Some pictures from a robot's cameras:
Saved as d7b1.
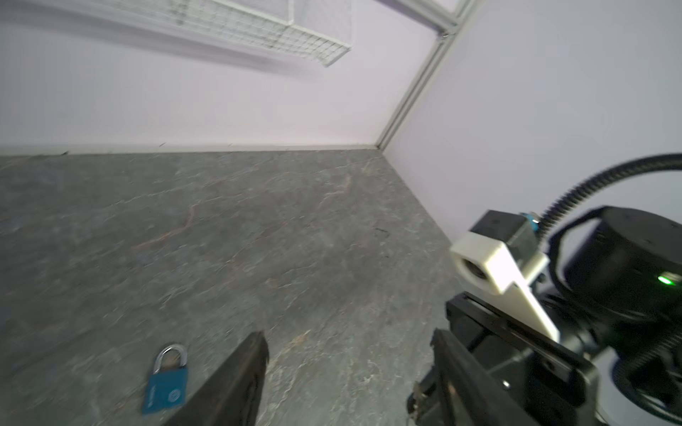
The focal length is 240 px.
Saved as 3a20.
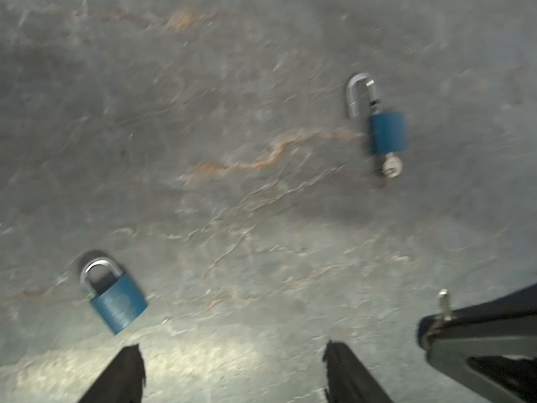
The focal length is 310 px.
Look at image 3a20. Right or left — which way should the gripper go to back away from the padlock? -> right
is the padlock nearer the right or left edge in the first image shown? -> left
